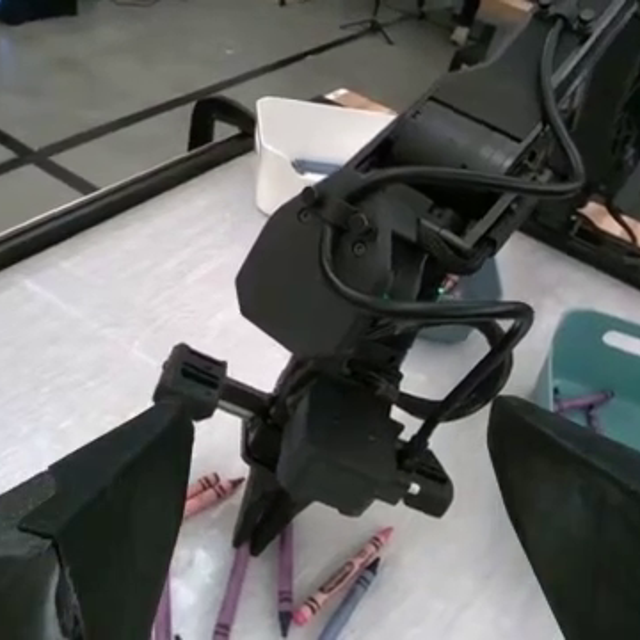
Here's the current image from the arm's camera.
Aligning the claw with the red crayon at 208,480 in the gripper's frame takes 6.4 centimetres left and 17.6 centimetres down.
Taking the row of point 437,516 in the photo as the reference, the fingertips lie above it.
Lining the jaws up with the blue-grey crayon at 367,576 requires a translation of 4.0 centimetres right and 21.9 centimetres down.
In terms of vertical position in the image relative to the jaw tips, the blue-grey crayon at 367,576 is further down.
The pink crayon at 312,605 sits 27.7 centimetres from the gripper's fingertips.
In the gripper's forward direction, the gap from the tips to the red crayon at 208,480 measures 23.1 centimetres.
